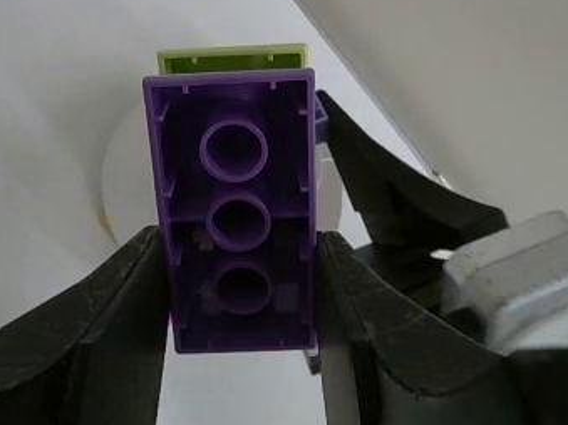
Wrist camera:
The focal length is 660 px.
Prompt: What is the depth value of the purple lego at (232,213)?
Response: It's 5.4 inches away.

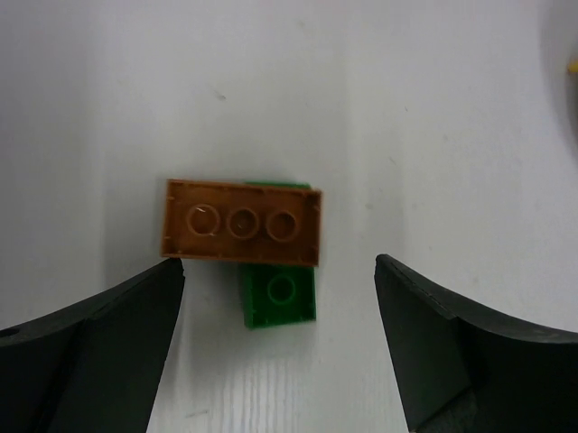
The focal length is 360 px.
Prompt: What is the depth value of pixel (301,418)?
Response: It's 6.6 inches away.

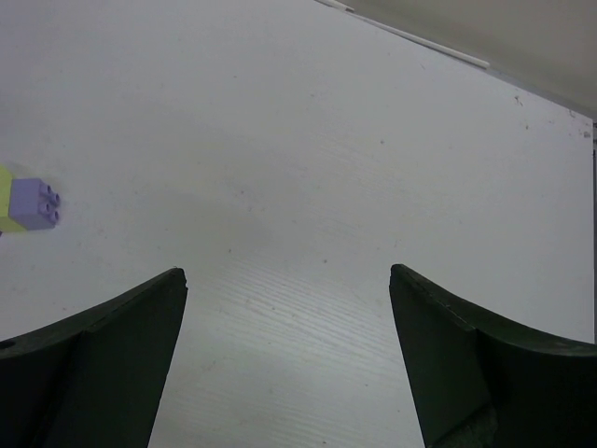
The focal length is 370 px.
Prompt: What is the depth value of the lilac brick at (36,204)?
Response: It's 11.0 inches away.

